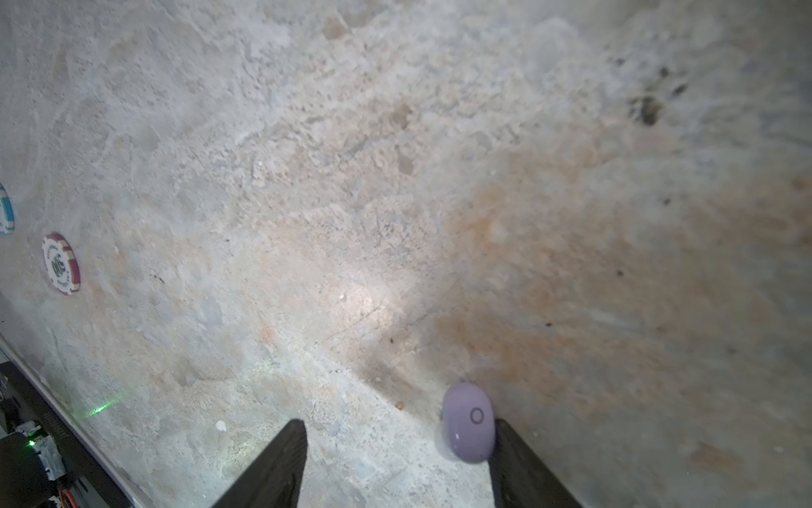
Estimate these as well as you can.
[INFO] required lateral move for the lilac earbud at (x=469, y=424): right
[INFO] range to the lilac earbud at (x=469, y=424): 0.087 m
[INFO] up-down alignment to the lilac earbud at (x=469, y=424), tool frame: up: 0.010 m
